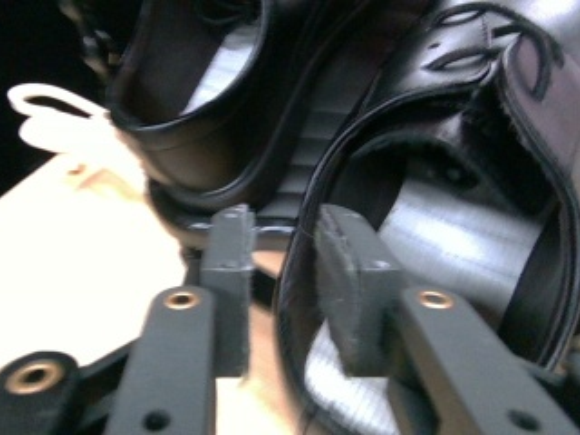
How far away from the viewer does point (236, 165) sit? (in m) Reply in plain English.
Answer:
The distance from the camera to point (236, 165) is 0.212m.
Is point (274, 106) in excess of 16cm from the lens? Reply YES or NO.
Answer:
YES
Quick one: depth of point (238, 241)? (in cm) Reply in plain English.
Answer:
The z-distance from the camera to point (238, 241) is 8.9cm.
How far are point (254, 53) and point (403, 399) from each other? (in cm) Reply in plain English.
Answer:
Straight-line distance, point (254, 53) to point (403, 399): 15.6cm.
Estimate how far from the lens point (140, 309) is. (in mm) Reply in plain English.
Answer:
Point (140, 309) sits 326mm from the camera.
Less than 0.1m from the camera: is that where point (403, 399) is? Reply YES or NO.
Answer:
YES
